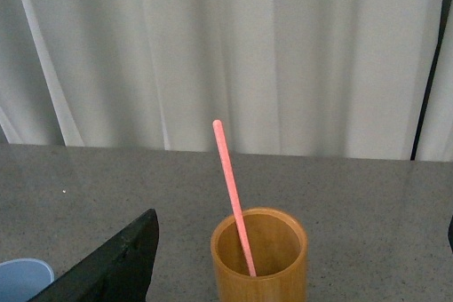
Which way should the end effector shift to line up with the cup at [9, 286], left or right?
left
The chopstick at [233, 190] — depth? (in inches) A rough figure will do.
12
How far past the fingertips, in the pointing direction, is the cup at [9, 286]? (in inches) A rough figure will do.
5
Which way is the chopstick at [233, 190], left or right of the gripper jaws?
left
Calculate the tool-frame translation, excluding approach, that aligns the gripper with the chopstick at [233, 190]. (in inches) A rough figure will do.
left by 2 / down by 5
